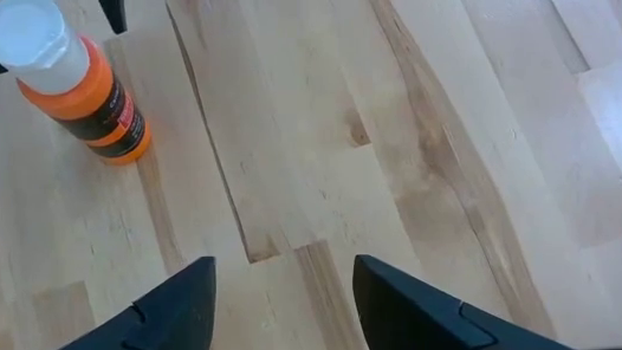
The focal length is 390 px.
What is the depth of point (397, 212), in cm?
21.5
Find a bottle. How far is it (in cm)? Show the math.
Position in the image: (67, 83)
Endpoints: (40, 108), (98, 50)
Size in the image = √((98 - 40)² + (108 - 50)²) = 82 px
Actual size ≈ 3.1 cm
Distance from the camera = focal length · actual size / size in the image = 390 · 3.1 / 82 = 14.7 cm
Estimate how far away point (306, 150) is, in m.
0.221
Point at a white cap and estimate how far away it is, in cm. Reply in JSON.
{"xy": [31, 41], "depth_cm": 12.4}
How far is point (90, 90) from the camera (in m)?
0.145
